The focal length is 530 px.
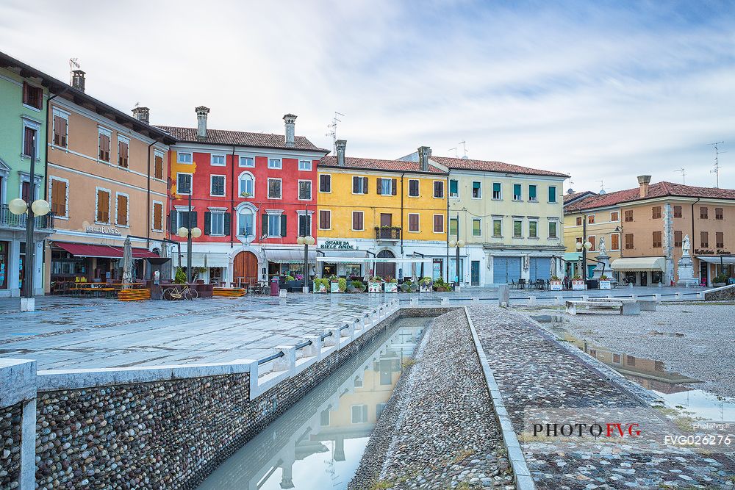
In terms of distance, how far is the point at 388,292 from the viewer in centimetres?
3853

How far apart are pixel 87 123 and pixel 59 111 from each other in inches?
81.9

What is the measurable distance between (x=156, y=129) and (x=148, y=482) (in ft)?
106

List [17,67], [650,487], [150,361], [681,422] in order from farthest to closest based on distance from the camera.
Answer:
[17,67]
[150,361]
[681,422]
[650,487]

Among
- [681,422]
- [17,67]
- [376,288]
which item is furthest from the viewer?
[376,288]

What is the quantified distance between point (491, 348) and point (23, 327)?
11.9m

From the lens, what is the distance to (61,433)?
541 centimetres

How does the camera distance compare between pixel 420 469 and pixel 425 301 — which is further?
pixel 425 301

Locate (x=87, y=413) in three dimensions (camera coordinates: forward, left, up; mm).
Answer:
(5762, 3055, -1839)

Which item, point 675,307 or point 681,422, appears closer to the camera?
point 681,422

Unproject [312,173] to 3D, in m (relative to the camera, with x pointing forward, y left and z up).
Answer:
(42.28, 4.45, 5.72)

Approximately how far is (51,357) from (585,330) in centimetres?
1581

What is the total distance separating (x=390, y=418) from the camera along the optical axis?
11.1 meters

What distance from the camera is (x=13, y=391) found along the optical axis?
4.69 metres

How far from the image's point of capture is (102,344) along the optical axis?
1097 centimetres

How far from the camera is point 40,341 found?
11.1 metres

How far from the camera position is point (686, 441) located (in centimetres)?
630

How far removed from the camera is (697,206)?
53.4 meters

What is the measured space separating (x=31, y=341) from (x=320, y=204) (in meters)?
32.3

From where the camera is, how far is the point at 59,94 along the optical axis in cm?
2623

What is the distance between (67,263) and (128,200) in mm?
6065

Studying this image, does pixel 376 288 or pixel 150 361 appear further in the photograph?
pixel 376 288

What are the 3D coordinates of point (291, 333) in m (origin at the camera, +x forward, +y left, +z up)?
(14.70, 2.12, -2.48)
